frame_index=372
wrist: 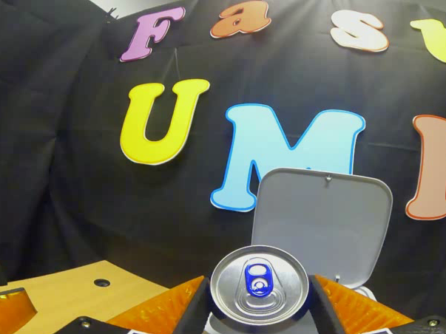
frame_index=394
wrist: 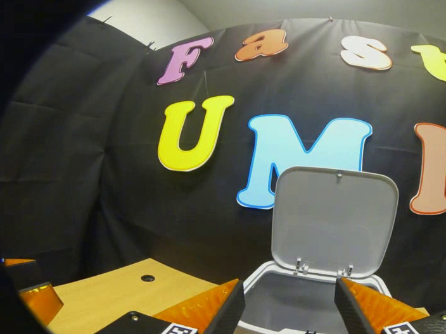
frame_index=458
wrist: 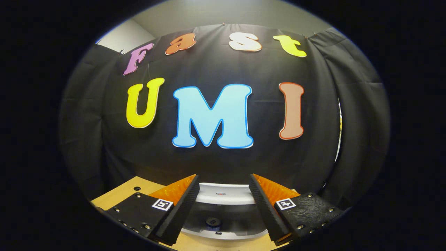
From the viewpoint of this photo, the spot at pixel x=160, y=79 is 47.0 centimeters away.
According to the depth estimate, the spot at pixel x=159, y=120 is 47.5 centimeters from the camera.
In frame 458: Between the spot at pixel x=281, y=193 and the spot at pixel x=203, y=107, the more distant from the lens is the spot at pixel x=203, y=107.
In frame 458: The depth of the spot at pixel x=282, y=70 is 41.7 centimeters.
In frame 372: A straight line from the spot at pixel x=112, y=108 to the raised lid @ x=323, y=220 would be 79.1 centimeters long.
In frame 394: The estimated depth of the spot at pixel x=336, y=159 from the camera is 43.4 centimeters.
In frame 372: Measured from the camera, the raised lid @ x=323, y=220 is 27.5 centimeters away.
